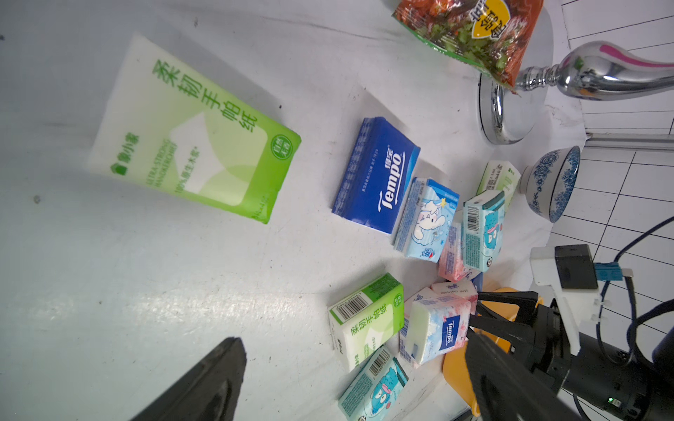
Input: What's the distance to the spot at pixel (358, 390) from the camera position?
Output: Its depth is about 25.1 centimetres.
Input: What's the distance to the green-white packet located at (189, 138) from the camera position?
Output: Its depth is about 10.2 centimetres.
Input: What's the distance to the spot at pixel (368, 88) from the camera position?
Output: Its depth is about 18.3 centimetres.
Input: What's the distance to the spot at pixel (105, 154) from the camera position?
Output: Its depth is about 8.9 centimetres.
